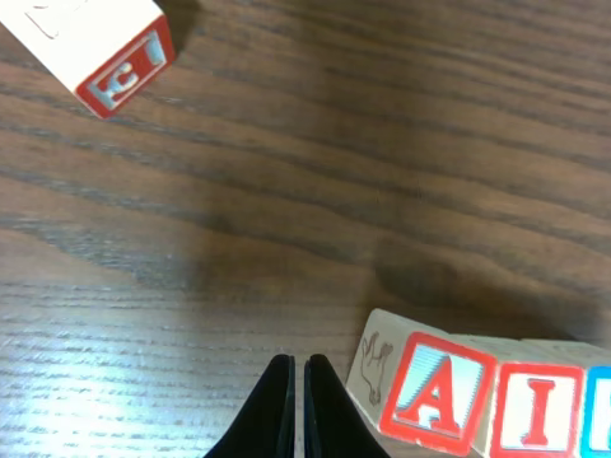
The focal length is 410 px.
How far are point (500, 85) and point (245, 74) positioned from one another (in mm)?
93

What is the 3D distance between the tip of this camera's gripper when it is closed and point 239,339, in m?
0.043

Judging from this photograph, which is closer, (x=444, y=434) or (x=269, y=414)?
(x=269, y=414)

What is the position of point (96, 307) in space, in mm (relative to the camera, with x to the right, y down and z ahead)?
(-64, 24, 125)

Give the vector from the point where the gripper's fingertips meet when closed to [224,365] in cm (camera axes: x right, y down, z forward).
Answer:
(-2.3, 1.1, 3.8)

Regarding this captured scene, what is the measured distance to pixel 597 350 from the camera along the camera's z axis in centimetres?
14.8

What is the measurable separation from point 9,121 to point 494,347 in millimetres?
164

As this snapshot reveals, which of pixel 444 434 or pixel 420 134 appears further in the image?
pixel 420 134

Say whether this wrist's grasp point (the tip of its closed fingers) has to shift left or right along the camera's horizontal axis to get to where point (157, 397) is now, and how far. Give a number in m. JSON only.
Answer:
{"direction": "left", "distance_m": 0.044}

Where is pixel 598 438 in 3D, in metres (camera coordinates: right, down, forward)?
(0.089, 0.064, 0.126)

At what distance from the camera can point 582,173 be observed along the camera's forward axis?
0.524ft

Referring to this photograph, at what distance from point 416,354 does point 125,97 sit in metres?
0.113

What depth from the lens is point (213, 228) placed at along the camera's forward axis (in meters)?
0.132

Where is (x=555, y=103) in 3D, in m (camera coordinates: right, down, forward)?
(0.095, -0.048, 0.157)

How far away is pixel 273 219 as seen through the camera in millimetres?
136

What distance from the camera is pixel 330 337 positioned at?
0.140 m

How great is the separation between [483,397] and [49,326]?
130 millimetres

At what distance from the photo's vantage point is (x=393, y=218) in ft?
0.473

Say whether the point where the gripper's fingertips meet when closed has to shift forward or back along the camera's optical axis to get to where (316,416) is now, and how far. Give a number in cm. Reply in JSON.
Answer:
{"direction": "back", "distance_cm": 2.9}

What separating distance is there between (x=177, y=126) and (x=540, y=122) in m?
0.131

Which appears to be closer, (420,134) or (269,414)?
(269,414)

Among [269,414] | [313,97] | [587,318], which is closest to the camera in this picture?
[269,414]

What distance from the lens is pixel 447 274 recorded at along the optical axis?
0.149 meters

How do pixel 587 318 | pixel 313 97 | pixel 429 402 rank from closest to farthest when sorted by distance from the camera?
1. pixel 429 402
2. pixel 313 97
3. pixel 587 318

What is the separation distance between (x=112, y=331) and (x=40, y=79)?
79 millimetres

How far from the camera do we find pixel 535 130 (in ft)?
0.510

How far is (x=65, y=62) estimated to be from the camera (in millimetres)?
95
